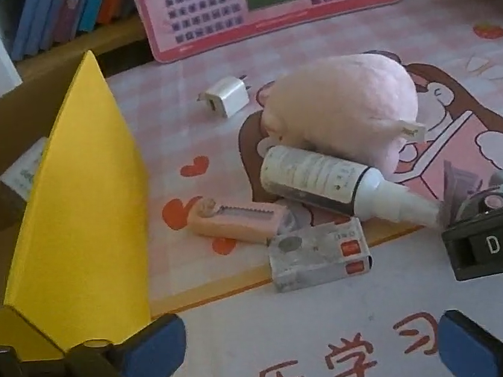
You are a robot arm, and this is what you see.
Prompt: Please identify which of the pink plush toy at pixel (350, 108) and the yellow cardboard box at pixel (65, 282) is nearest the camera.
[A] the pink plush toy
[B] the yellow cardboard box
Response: B

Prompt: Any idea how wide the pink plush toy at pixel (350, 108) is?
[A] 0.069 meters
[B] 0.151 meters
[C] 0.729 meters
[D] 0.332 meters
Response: A

